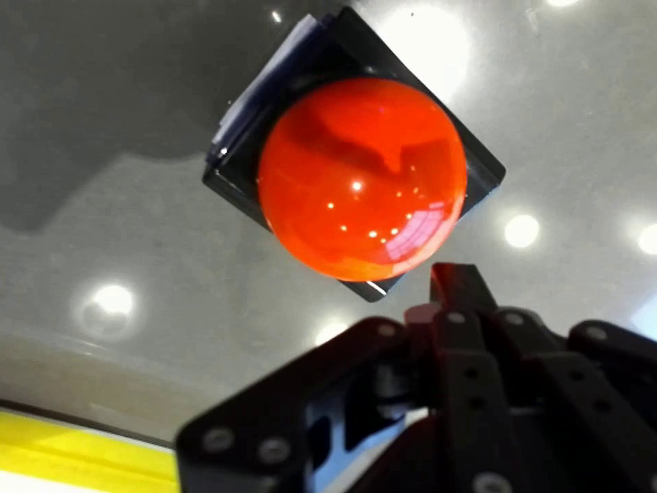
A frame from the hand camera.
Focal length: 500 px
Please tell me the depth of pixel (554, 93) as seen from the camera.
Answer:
around 0.281 m
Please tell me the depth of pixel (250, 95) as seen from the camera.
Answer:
around 0.206 m
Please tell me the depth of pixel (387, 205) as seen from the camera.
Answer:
around 0.181 m
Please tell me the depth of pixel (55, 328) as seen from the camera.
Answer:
around 0.327 m
